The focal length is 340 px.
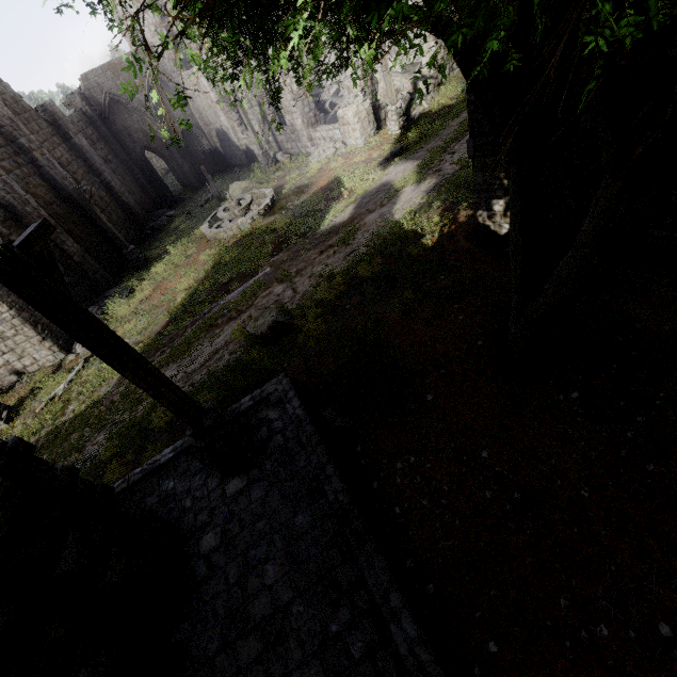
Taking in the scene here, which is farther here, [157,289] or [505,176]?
[157,289]

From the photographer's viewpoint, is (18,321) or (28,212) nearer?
(18,321)

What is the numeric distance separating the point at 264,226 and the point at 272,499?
1267 centimetres

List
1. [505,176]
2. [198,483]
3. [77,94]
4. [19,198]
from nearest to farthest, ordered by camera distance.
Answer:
[198,483] → [505,176] → [19,198] → [77,94]

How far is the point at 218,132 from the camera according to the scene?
2986 cm

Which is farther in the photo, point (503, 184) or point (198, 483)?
point (503, 184)

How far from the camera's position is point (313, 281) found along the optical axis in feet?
36.5

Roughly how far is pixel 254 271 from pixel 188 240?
8660 mm

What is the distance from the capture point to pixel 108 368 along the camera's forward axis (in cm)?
1217

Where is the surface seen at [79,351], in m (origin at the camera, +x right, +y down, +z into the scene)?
(-10.85, 0.52, 14.28)

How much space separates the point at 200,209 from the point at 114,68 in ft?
42.1

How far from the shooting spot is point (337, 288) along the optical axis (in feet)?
33.7

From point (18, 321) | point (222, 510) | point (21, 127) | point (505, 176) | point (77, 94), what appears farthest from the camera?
point (77, 94)

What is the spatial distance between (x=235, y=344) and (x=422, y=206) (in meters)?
7.77

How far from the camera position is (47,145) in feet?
64.2

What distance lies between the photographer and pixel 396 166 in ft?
47.8

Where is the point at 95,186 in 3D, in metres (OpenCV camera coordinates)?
(-15.94, -10.01, 22.36)

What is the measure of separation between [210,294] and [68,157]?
16597 mm

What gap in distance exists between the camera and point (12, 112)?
18.0 m

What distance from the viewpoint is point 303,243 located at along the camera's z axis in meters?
13.2

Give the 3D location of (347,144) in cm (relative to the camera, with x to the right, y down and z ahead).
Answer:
(46, -1079, 1894)

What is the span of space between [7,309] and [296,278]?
37.8 ft

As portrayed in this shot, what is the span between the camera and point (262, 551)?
5.35 meters
